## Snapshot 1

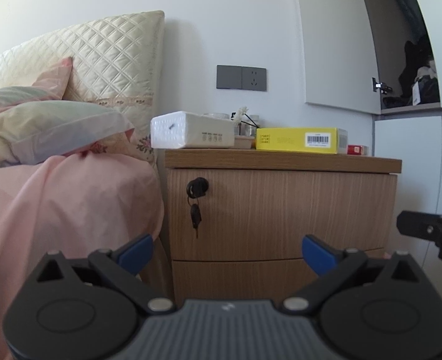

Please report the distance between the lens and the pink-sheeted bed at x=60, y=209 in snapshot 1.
18.6 centimetres

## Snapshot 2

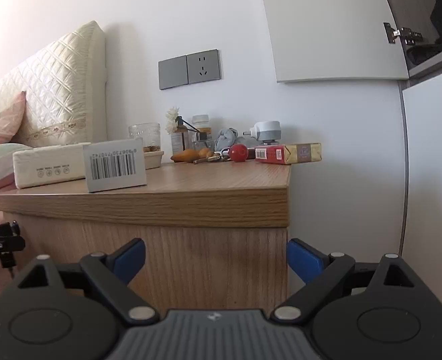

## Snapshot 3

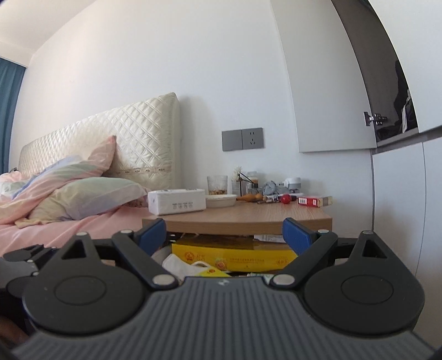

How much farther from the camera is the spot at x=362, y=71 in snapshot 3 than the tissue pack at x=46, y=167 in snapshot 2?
37.4 centimetres

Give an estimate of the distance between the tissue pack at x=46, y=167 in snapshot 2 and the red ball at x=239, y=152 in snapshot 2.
30.6 centimetres

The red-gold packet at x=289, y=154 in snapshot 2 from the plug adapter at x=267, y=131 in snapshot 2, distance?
28.2 centimetres

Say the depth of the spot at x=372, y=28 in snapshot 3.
65.1 centimetres

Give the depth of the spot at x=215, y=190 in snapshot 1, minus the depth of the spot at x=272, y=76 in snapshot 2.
-24.5 centimetres

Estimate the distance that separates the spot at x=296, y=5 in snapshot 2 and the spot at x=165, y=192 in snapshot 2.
61.0 centimetres

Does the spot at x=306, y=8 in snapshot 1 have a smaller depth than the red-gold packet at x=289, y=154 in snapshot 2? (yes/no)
no

